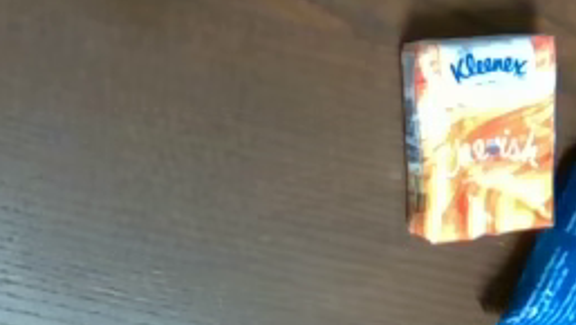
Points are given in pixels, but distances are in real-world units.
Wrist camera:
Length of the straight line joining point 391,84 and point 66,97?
Somewhere around 12.4 centimeters.
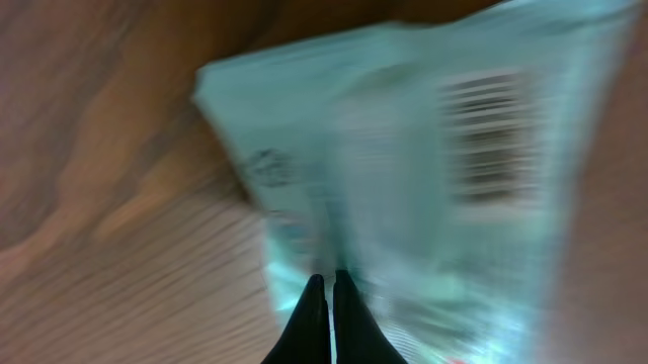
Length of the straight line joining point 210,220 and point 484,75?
Somewhere around 8.9 centimeters.
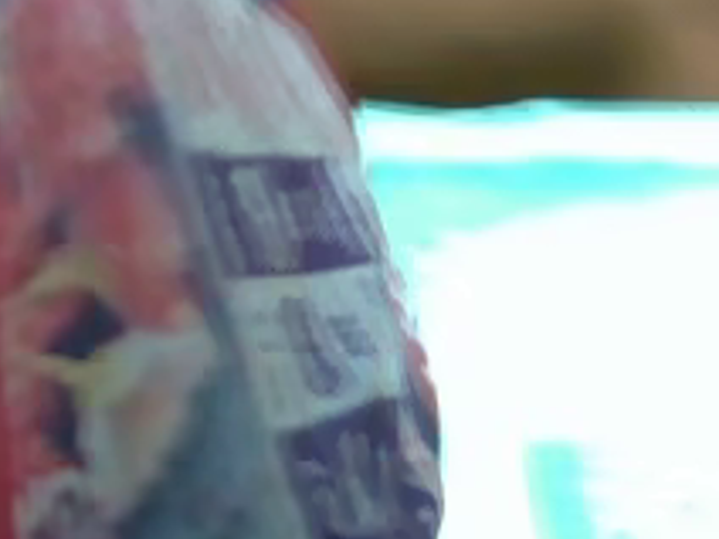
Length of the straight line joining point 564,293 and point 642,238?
Somewhere around 1.6 centimeters.
